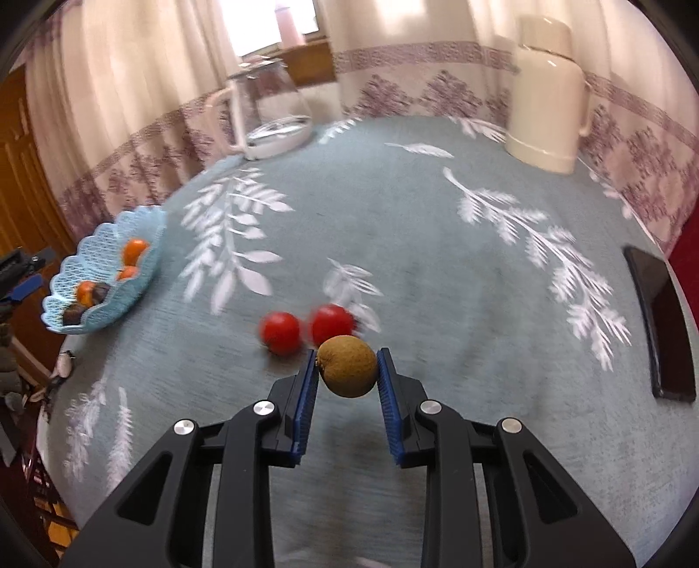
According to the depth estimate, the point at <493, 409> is 12.0 cm from the camera.
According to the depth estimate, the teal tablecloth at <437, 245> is 21.1 cm from the camera.
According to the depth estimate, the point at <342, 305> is 18.9 cm from the camera.
